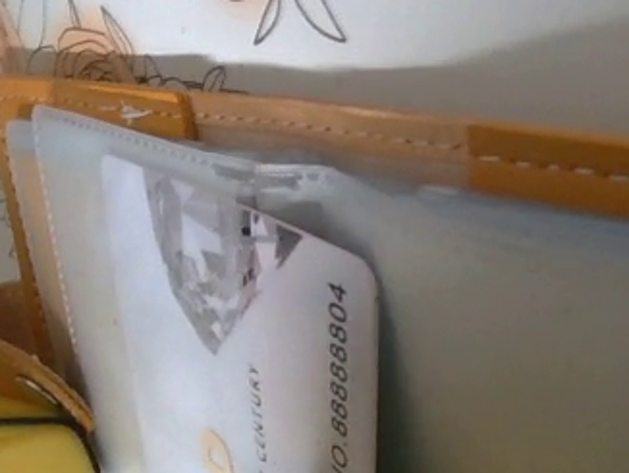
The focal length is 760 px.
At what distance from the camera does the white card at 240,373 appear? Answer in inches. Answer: 3.8 inches
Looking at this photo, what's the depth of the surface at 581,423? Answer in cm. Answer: 6.7 centimetres
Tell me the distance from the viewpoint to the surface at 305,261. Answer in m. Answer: 0.081 metres
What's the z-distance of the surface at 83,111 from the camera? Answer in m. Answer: 0.113 metres
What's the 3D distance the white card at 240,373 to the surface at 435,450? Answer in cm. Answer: 2.8 centimetres
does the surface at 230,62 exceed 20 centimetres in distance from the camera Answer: No
